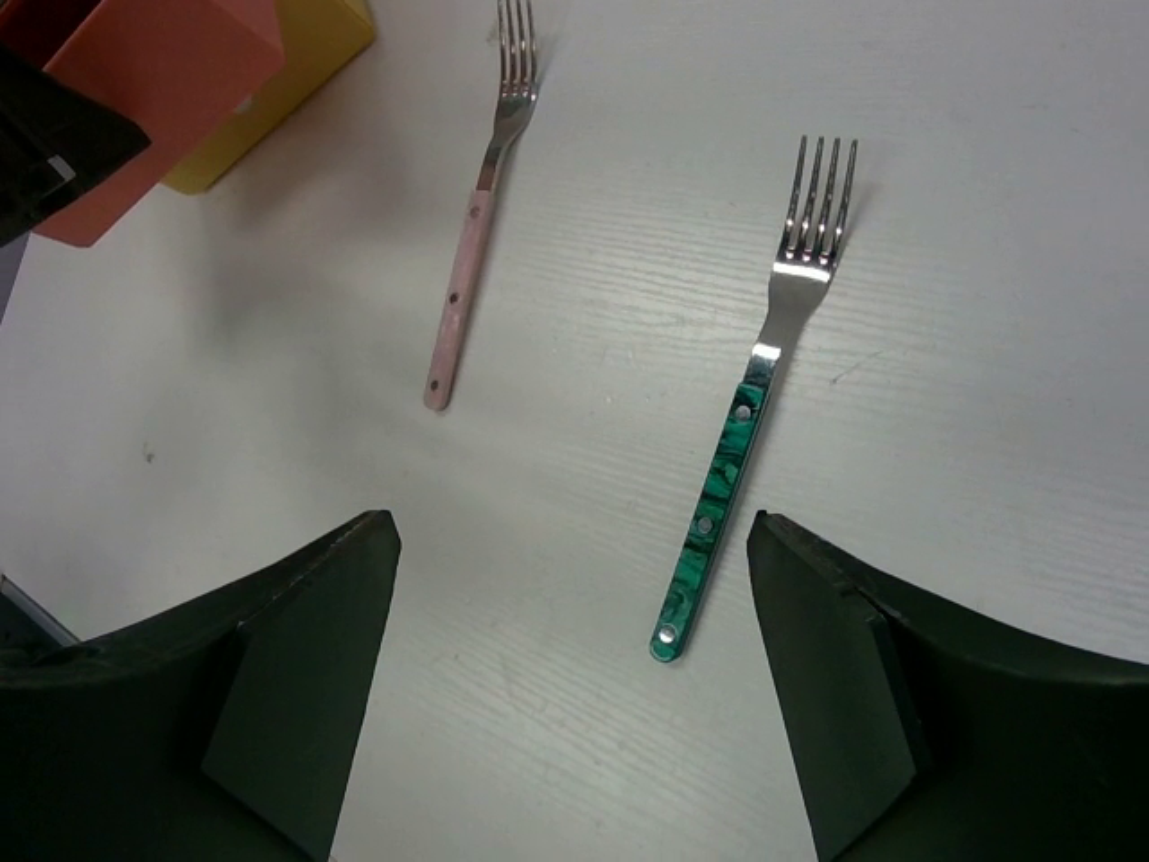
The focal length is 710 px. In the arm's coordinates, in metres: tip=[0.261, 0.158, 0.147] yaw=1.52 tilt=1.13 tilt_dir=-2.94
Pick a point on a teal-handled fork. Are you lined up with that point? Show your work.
Teal-handled fork: pixel (740, 449)
Where the gripper would land, going straight down: (752, 551)
Error right in the image ≈ 0.000 m
Error up in the image ≈ 0.038 m
Image right, in the arm's axes = (cos(yaw), sin(yaw)) = (cos(1.52), sin(1.52)) = (0.051, 0.999)
Image up, in the arm's axes = (-sin(yaw), cos(yaw)) = (-0.999, 0.051)
Move = error right · image right + error up · image up = 0.000 · (0.051, 0.999) + 0.038 · (-0.999, 0.051) = (-0.038, 0.002) m
Goal = tip + move = (0.261, 0.158) + (-0.038, 0.002) = (0.223, 0.160) m
Distance to move = √((-0.038)² + 0.002²) = 0.038 m
Lined up (within 0.02 m)? 0.038 ≥ 0.02, so no
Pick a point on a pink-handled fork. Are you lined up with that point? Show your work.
Pink-handled fork: pixel (471, 243)
Where the gripper would land, going straight down: (752, 551)
Error right in the image ≈ -0.132 m
Error up in the image ≈ 0.158 m
Image right, in the arm's axes = (cos(yaw), sin(yaw)) = (cos(1.52), sin(1.52)) = (0.051, 0.999)
Image up, in the arm's axes = (-sin(yaw), cos(yaw)) = (-0.999, 0.051)
Move = error right · image right + error up · image up = -0.132 · (0.051, 0.999) + 0.158 · (-0.999, 0.051) = (-0.165, -0.124) m
Goal = tip + move = (0.261, 0.158) + (-0.165, -0.124) = (0.096, 0.034) m
Distance to move = √((-0.165)² + (-0.124)²) = 0.206 m
Lined up (within 0.02 m)? 0.206 ≥ 0.02, so no
